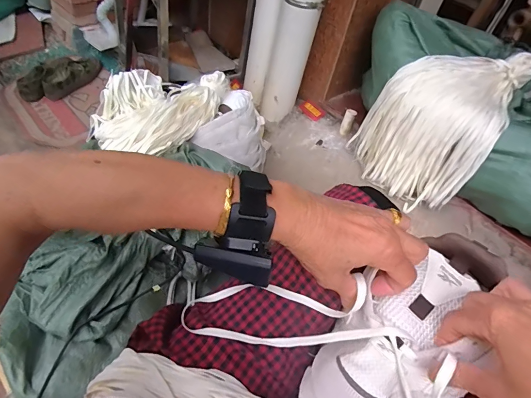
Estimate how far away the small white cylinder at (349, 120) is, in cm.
107.7
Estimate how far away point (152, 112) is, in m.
0.795
